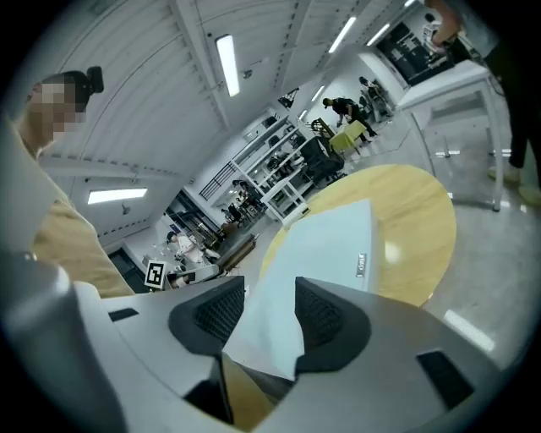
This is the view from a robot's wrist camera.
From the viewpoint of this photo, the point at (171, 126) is 171 cm away.
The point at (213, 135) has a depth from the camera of 307 cm.
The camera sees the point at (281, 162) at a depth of 290 cm.
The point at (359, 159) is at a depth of 228 cm.
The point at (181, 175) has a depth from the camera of 320 cm.
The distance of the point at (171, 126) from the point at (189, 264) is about 348 cm.
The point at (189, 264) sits 327 cm from the camera.
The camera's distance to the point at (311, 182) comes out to 305 cm.
